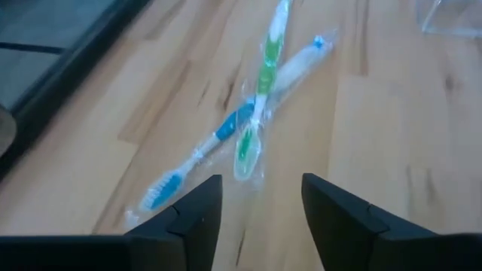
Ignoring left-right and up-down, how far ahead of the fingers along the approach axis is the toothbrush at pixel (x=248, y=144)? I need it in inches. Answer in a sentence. The remaining forward travel before the fingers are even with the toothbrush at pixel (x=248, y=144) is 1.2 in.
